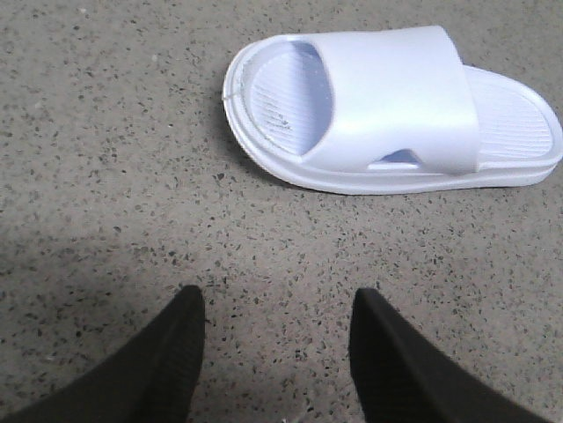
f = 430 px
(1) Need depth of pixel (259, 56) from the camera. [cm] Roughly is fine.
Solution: In this image, the depth of pixel (259, 56) is roughly 23 cm.
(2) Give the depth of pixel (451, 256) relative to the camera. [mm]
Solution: Pixel (451, 256) appears at a camera distance of 256 mm.
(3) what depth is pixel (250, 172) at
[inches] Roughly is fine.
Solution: The range from the camera to pixel (250, 172) is 9 in.
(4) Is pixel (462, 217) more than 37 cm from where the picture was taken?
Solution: No.
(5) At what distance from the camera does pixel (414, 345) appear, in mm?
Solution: Looking through the camera, pixel (414, 345) is about 86 mm away.
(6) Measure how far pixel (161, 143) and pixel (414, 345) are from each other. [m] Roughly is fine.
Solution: The segment joining pixel (161, 143) and pixel (414, 345) has a length of 0.17 m.
